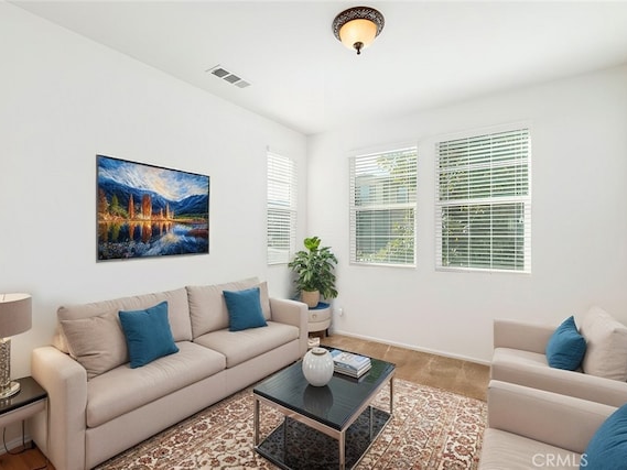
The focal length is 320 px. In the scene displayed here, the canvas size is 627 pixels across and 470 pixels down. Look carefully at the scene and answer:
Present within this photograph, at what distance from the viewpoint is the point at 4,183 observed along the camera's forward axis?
219cm

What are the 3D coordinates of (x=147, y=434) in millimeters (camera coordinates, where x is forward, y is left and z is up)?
(2163, 1109, -1336)

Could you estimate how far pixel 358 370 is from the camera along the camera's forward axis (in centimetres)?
224

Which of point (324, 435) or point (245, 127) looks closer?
point (324, 435)

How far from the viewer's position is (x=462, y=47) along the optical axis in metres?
2.56

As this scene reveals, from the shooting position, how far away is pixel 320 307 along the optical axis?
4409 millimetres

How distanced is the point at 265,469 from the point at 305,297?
8.28ft

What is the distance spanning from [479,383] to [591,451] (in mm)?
1958

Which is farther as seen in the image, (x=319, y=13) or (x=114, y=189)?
(x=114, y=189)

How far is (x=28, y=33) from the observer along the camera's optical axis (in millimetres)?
2298

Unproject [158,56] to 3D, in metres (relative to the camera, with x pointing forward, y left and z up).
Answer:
(2.83, 1.36, 1.57)

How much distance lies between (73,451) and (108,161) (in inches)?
81.6

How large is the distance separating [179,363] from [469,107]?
3860 millimetres

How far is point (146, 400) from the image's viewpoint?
2133mm

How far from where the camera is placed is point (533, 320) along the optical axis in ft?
10.5

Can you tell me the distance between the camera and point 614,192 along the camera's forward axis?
111 inches

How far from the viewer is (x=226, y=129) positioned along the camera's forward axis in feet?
12.2

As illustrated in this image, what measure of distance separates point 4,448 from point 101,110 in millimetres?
2501

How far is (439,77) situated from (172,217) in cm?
296

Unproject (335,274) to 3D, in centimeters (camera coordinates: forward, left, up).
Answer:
(460, -33, -58)

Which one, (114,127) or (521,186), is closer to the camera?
(114,127)

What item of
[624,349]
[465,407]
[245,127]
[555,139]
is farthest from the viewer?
[245,127]

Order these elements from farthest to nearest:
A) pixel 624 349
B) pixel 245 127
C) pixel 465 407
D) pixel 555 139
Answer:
pixel 245 127
pixel 555 139
pixel 465 407
pixel 624 349
